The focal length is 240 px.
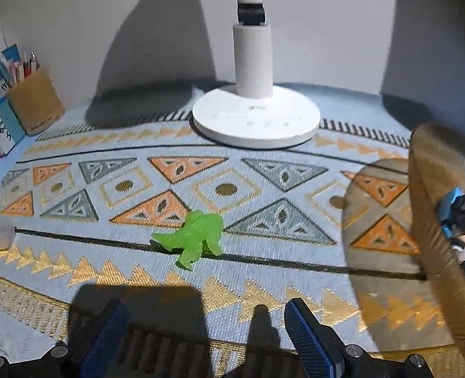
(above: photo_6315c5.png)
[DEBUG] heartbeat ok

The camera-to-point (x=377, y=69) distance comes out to 298 millimetres.
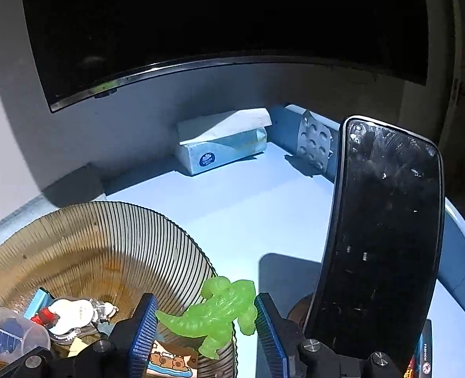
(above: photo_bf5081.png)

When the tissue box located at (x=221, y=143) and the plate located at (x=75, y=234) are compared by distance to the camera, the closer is the plate.
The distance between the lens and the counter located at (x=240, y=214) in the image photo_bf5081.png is 289 millimetres.
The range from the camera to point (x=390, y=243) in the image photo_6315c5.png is 166 millimetres.
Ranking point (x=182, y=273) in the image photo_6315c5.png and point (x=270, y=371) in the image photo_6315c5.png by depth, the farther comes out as point (x=182, y=273) in the image photo_6315c5.png.
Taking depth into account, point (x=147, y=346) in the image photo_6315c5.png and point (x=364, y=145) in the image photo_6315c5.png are 299 millimetres apart.
